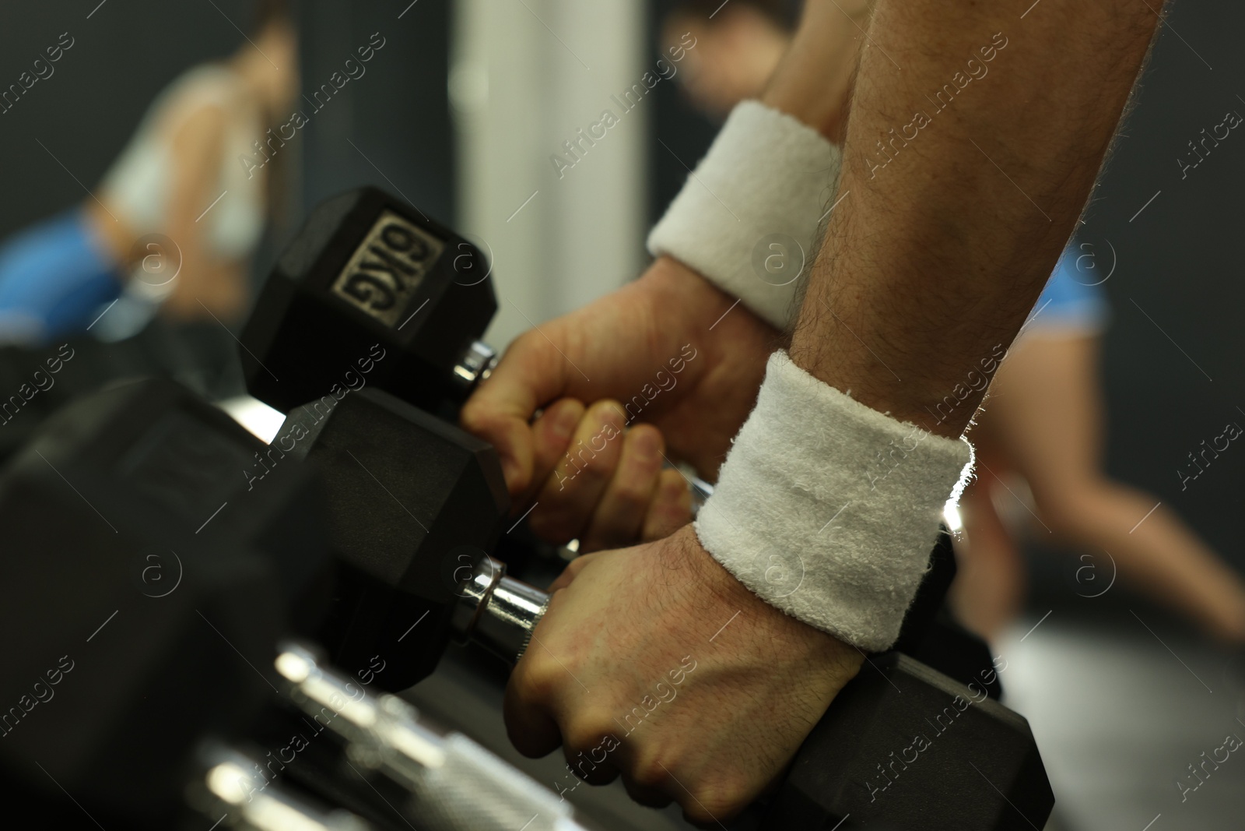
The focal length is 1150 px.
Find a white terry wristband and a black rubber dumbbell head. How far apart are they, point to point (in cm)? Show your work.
White terry wristband: pixel (831, 506), depth ≈ 33.1 cm
Black rubber dumbbell head: pixel (398, 526), depth ≈ 34.6 cm
Offset across the image ≈ 12.8 cm
Depth offset = 34.6 - 33.1 = 1.5 cm
Distance = √(offset across the image² + depth offset²) = √(12.8² + 1.5²) = 12.9 cm
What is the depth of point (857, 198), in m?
0.332
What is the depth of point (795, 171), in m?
0.488
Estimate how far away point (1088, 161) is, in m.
0.313
